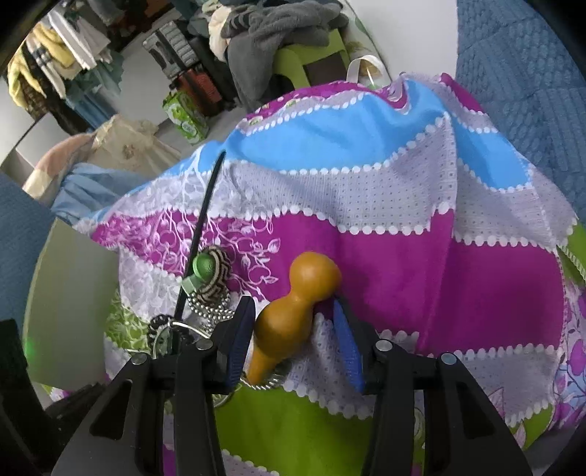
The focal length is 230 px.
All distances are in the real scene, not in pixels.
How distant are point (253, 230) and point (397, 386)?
0.143 metres

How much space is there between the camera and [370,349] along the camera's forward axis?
0.239 feet

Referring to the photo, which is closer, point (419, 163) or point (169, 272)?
point (419, 163)

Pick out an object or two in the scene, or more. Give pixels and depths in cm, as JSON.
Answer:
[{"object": "orange gourd pendant", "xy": [293, 311], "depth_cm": 10.5}]

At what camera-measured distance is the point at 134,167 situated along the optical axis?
0.586 metres

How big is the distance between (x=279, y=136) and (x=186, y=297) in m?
0.159

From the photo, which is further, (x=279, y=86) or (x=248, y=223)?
(x=279, y=86)

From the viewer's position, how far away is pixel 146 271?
0.600ft

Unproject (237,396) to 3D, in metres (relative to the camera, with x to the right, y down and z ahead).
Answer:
(-0.033, 0.096, 0.116)

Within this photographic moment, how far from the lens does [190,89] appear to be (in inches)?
44.45

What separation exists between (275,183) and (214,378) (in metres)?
0.137

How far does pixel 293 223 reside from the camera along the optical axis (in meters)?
0.141

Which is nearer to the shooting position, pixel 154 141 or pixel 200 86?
pixel 154 141

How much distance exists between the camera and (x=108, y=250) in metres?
0.205

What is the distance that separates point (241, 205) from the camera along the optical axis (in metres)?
0.180

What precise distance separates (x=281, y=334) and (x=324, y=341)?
23 millimetres

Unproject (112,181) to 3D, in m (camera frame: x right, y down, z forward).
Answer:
(-0.478, -0.170, 0.447)

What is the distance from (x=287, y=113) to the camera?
0.197 m
